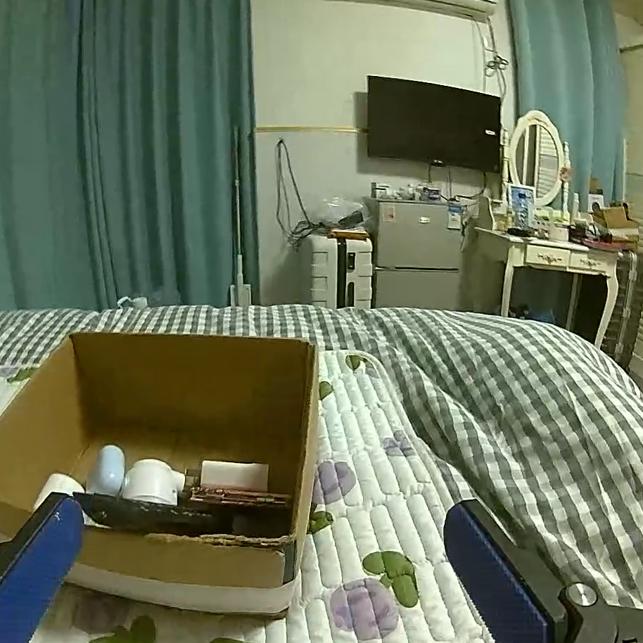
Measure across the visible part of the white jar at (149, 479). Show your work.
Actual size ≈ 4.4 cm
Edges: (125, 476), (181, 485)
Apparent size = √((181 − 125)² + (485 − 476)²) = 57 px
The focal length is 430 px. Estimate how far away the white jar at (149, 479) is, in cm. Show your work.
Distance from the camera = focal length × actual size / apparent size = 430 × 4.4 / 57 = 33.2 cm
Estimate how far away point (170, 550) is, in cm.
21.0
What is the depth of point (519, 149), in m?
1.808
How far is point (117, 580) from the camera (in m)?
0.241
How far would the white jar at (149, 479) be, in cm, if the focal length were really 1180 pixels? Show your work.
Distance from the camera = focal length × actual size / apparent size = 1180 × 4.4 / 57 = 91.1 cm
